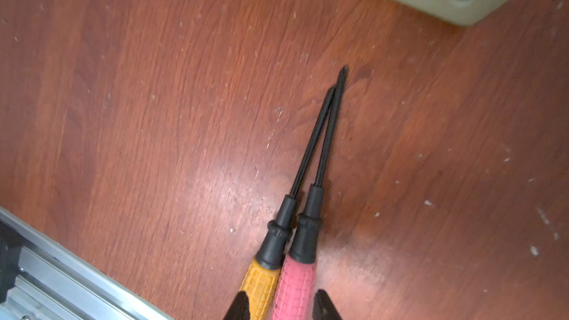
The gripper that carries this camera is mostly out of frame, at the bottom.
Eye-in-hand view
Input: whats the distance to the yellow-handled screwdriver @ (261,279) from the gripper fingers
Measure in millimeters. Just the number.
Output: 49
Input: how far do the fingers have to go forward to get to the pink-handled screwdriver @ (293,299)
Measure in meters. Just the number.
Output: 0.03
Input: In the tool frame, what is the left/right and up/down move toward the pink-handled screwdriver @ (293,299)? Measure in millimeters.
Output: right by 3 / down by 34
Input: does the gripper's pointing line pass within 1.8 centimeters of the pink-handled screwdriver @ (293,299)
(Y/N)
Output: N
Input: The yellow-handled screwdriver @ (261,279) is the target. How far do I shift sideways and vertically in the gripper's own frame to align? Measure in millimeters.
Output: left by 16 / down by 28
